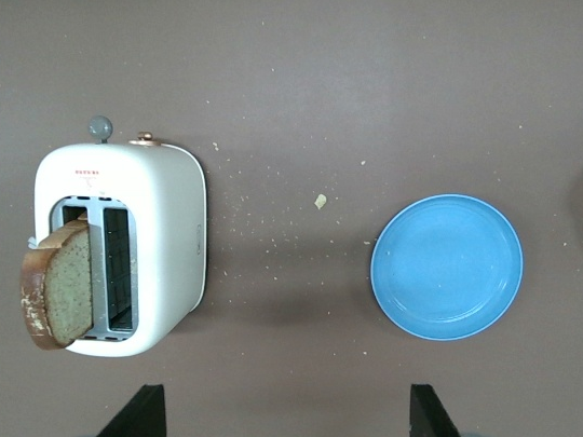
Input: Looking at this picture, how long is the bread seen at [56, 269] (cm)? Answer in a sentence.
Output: Physically, the bread seen at [56, 269] is about 10.5 cm in length.
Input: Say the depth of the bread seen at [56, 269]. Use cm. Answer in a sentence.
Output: The distance between the camera and the bread seen at [56, 269] comes out to 36.5 cm.
